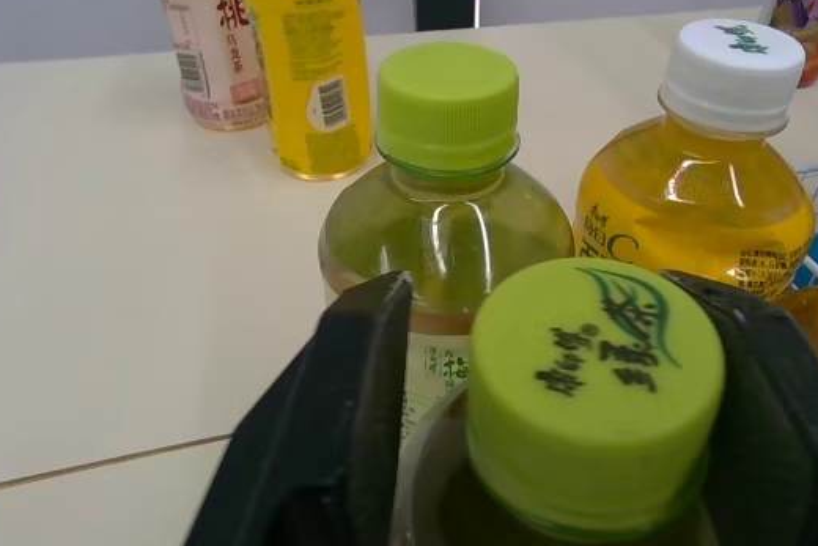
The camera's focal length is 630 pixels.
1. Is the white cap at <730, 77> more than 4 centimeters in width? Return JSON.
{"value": false}
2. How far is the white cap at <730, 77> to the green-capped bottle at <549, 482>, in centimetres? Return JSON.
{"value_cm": 10.3}
